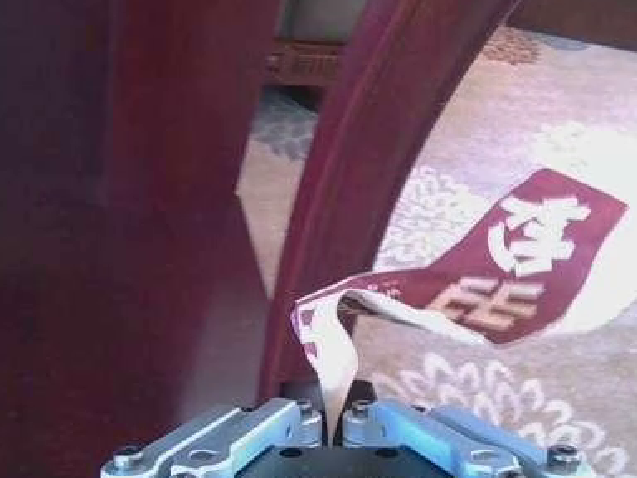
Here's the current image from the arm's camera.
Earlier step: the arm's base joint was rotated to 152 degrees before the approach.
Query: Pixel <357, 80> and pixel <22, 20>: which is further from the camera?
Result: Pixel <22, 20>
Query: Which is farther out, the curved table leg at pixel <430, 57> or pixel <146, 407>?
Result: Pixel <146, 407>
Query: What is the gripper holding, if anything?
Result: It is holding the end of a thin dark red strip with a white underside.
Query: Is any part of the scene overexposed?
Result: Yes, the right side is very bright
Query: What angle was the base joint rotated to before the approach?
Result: The base joint was rotated to 152 degrees.
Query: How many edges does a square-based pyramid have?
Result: Eight edges
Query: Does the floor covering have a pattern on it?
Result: Yes, a floral-looking pattern
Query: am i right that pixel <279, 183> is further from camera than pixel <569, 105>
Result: No
